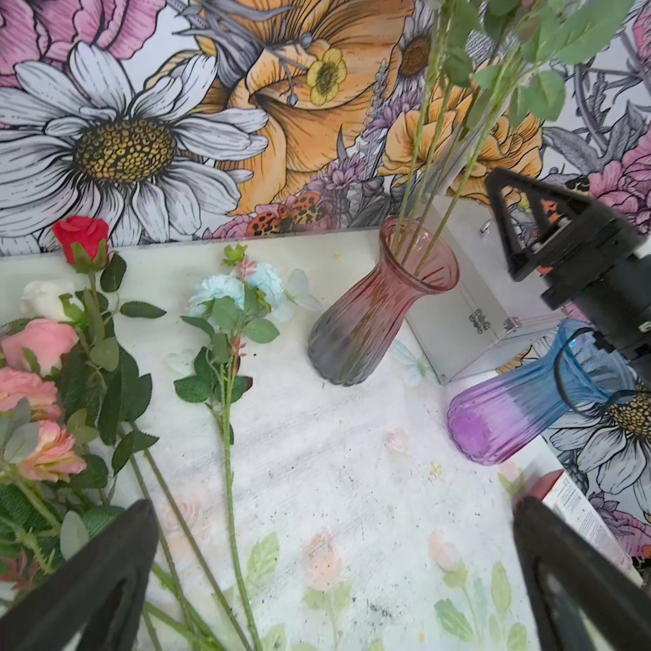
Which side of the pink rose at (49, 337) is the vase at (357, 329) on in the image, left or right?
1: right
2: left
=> 1
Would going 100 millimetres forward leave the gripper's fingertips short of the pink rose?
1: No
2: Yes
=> 2
